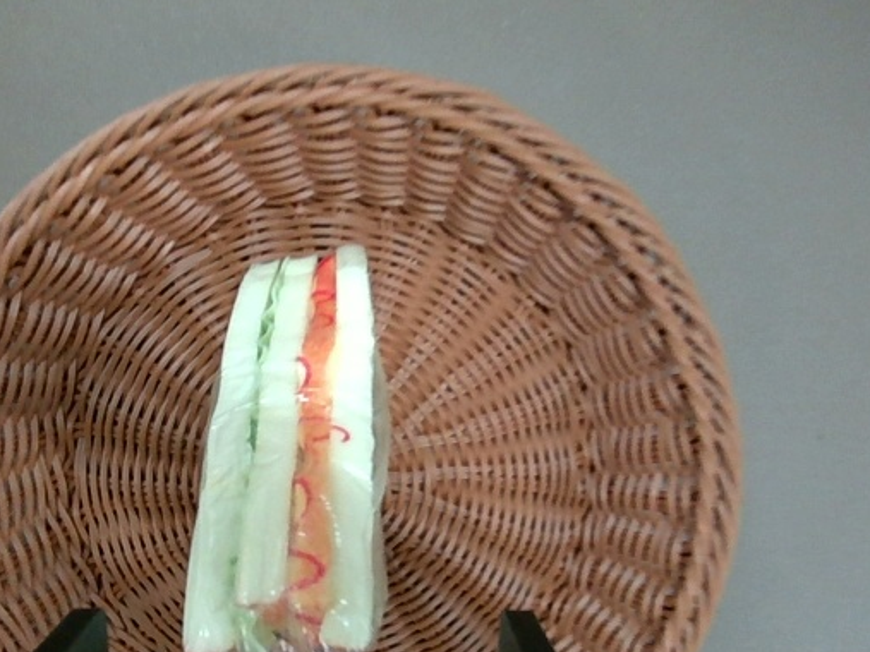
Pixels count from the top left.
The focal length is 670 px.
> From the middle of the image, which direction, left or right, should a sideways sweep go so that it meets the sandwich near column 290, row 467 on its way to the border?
Left.
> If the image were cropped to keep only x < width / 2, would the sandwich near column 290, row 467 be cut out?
No.
